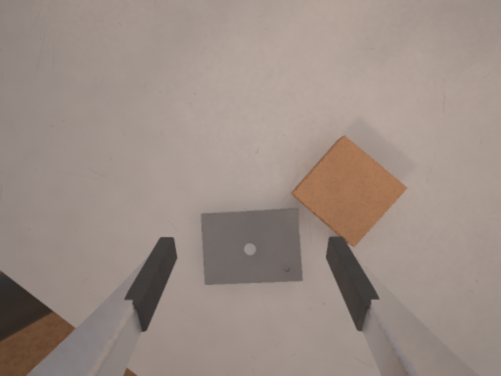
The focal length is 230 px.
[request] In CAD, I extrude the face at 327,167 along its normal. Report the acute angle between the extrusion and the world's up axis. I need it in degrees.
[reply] 0°.
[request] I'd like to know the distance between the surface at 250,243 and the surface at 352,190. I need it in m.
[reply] 0.11 m.
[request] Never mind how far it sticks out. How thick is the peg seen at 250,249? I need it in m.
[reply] 0.01 m.
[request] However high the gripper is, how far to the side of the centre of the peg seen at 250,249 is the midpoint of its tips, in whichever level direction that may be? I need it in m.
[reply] 0.03 m.
